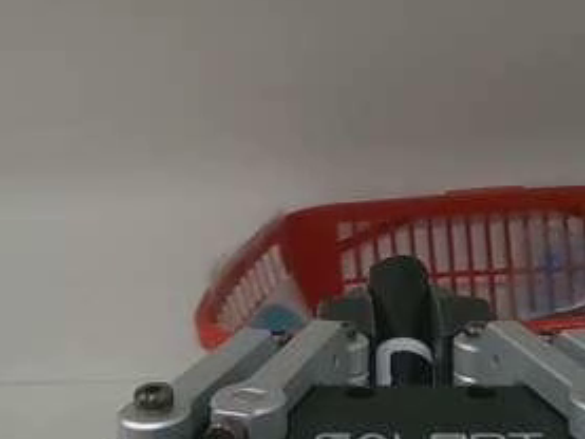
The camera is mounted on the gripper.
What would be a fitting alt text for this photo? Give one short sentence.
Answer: A robot gripper points toward a red slatted plastic basket against a plain pale background.
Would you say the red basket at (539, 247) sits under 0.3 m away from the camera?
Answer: no
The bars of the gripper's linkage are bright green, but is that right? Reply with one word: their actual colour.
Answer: Silver
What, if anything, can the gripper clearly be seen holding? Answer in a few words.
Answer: Nothing that can be clearly seen
